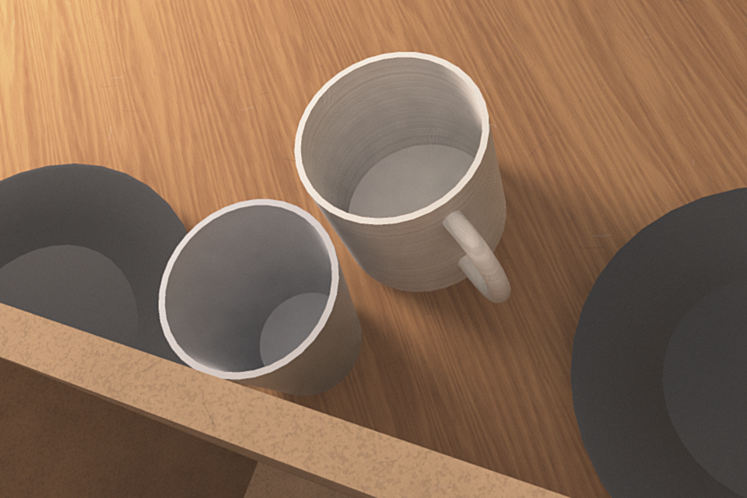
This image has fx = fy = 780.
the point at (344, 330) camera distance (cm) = 36.0
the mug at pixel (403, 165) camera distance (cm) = 44.3
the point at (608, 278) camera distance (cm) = 37.7
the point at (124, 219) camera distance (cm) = 46.5
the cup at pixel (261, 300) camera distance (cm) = 41.5
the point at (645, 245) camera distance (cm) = 38.0
